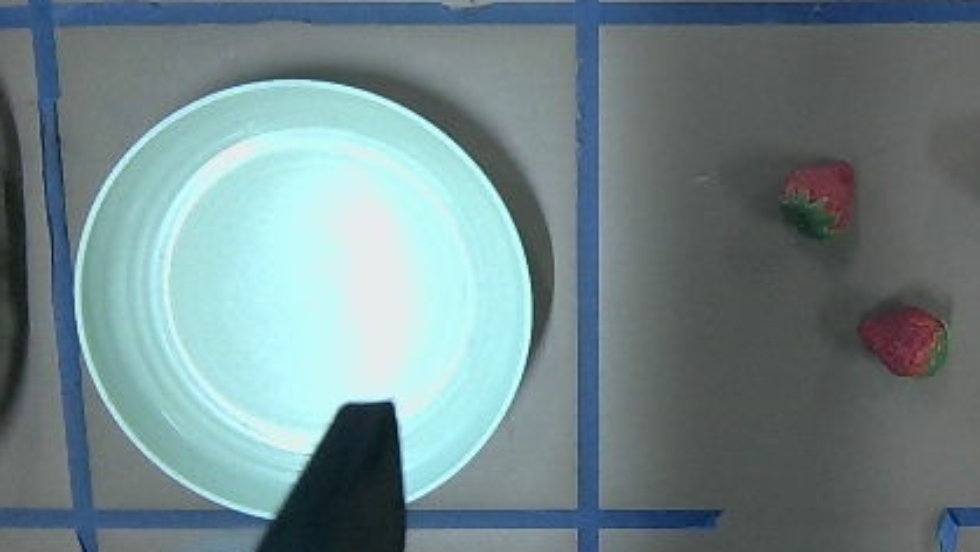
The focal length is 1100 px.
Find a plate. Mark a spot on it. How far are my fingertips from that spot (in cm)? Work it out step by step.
Where the fingertips would meet: at (726, 432), depth ≈ 15.9 cm
Plate: at (293, 251), depth ≈ 48.6 cm
Ahead = object depth − fingertip depth = 48.6 − 15.9 = 32.7 cm
Right of the fingertips ≈ -16.9 cm
Down from the fingertips ≈ -0.1 cm
Straight-line distance = √(ahead² + right² + down²) = √(32.7² + (-16.9)² + (-0.1)²) = 36.8 cm
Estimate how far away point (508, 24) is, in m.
0.474
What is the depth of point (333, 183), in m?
0.480
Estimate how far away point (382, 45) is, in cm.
47.5
